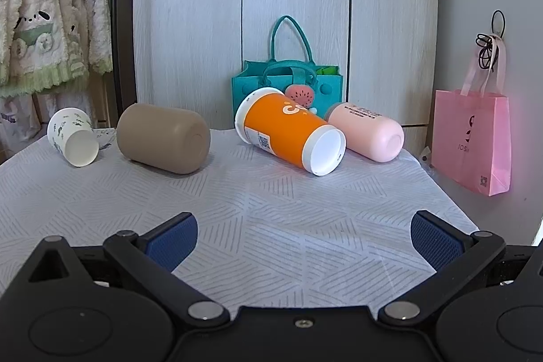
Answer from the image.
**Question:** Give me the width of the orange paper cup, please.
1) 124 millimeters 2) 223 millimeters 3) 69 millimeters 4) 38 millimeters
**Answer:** 3

